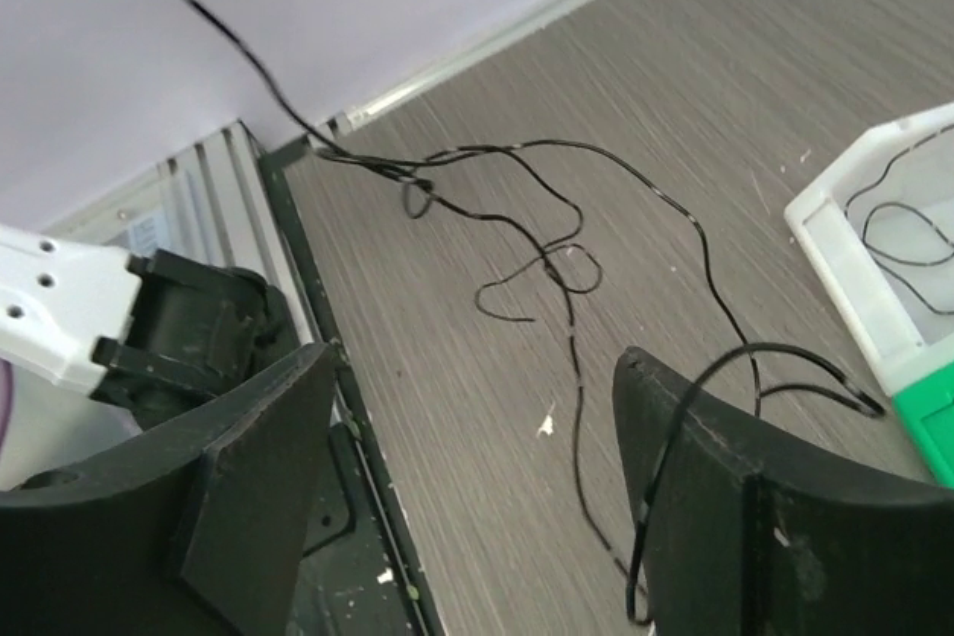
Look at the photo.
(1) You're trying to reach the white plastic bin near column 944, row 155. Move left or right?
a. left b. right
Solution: b. right
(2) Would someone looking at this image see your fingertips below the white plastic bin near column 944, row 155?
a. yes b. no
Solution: a. yes
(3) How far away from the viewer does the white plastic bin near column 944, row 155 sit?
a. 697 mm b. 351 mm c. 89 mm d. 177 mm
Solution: b. 351 mm
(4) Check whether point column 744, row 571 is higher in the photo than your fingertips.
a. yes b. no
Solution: b. no
